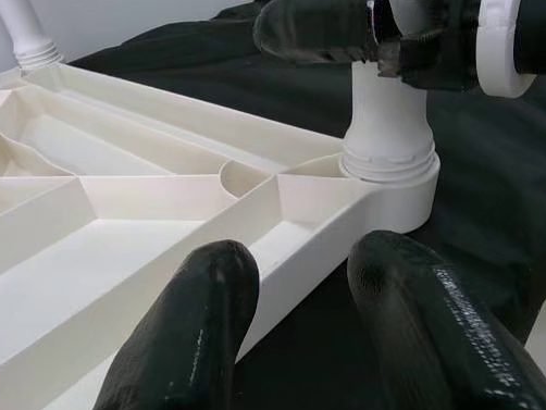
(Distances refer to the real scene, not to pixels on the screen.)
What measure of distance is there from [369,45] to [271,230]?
12.5 cm

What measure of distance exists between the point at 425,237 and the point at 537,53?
0.407ft

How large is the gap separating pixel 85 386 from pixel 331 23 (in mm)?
184

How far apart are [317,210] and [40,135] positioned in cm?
31.1

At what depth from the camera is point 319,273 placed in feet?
0.732

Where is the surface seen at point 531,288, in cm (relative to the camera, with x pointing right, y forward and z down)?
(13.7, 23.3, 4.5)

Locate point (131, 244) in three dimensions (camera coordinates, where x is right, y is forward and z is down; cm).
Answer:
(-8.8, 27.0, 2.4)

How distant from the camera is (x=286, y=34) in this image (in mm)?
190

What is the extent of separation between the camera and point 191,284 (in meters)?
0.074

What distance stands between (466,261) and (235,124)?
0.191 metres

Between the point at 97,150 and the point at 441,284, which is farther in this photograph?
the point at 97,150

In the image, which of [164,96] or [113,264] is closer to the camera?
[113,264]

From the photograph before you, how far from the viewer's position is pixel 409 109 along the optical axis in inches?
8.80

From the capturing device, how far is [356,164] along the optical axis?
0.797 feet

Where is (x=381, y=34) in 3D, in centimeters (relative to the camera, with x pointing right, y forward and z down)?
(4.1, 17.0, -6.5)

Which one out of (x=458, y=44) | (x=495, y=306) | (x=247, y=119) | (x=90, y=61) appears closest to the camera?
(x=458, y=44)

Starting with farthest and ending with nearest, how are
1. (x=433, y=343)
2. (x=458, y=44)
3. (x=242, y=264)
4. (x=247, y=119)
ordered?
1. (x=247, y=119)
2. (x=458, y=44)
3. (x=242, y=264)
4. (x=433, y=343)

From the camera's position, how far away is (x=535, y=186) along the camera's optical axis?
0.289 metres

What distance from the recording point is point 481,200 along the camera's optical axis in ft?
0.919

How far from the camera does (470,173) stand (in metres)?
0.305

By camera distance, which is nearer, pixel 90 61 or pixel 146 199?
pixel 146 199

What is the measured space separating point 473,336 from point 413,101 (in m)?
0.182

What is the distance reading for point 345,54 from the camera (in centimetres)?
17.9
